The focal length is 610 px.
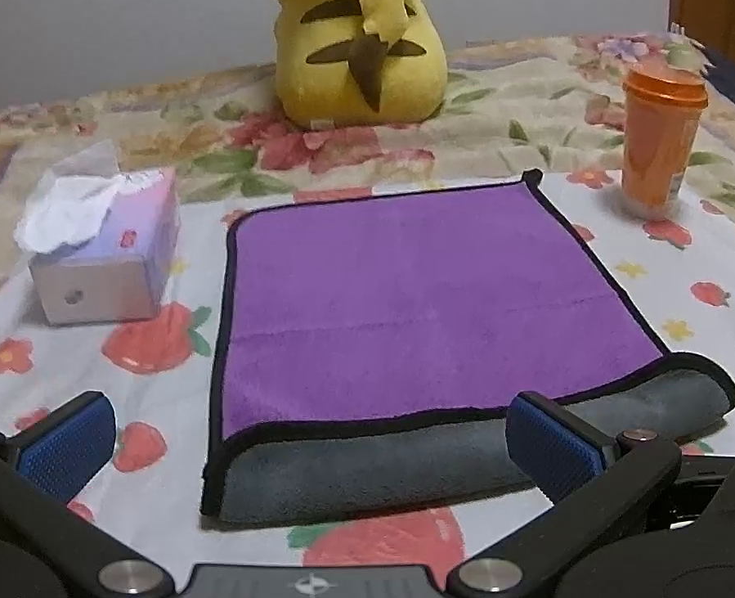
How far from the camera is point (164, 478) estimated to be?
31.0 cm

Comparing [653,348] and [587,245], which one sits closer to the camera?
[653,348]

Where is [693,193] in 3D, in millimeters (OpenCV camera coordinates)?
(356, -107, 586)

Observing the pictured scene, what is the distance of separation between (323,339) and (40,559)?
1.115ft

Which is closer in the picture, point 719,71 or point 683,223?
point 683,223

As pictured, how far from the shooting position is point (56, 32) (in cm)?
150.3

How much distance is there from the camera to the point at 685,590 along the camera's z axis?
56 millimetres

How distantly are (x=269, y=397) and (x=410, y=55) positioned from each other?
0.545 m

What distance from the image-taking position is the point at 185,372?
0.380 m

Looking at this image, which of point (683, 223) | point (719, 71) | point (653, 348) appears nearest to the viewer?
point (653, 348)

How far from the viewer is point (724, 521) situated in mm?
68

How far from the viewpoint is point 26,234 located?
0.388 meters

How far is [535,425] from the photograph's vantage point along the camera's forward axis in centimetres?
12.8

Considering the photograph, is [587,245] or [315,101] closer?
[587,245]

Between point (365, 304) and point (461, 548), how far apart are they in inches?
8.00

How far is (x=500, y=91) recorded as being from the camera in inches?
34.98

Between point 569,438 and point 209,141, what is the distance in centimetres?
76.6

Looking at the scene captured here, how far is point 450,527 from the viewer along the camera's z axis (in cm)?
28.6

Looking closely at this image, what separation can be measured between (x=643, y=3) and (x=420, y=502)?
2044 millimetres

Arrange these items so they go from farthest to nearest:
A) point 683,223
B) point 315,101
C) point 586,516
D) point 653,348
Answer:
point 315,101 → point 683,223 → point 653,348 → point 586,516

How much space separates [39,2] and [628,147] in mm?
1669

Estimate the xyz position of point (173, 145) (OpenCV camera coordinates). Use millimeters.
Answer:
(-263, -209, 784)

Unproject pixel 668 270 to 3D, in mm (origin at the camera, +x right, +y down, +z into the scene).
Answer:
(252, -20, 464)
